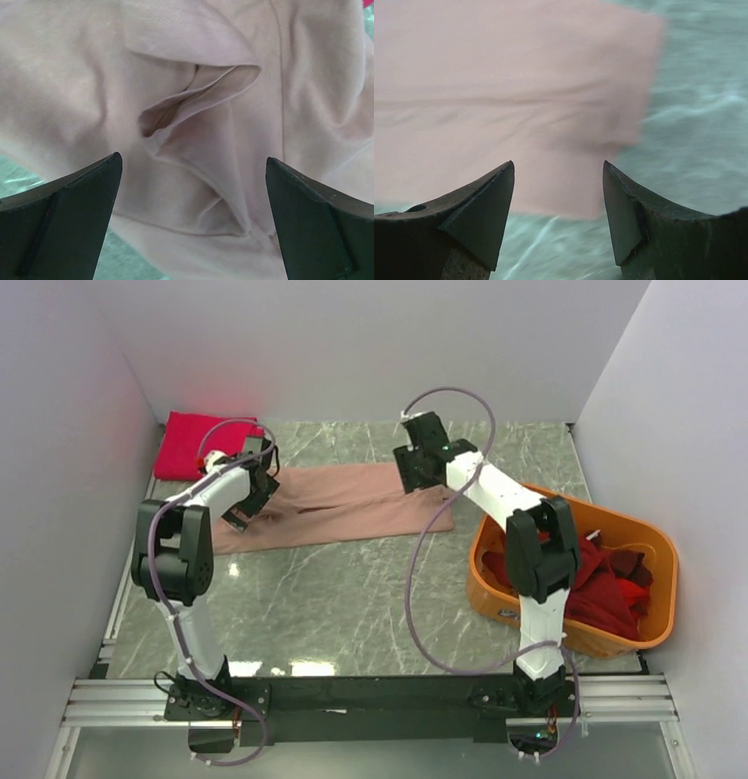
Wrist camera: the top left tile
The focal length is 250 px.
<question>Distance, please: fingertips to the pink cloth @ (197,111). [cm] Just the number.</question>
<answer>3.0</answer>
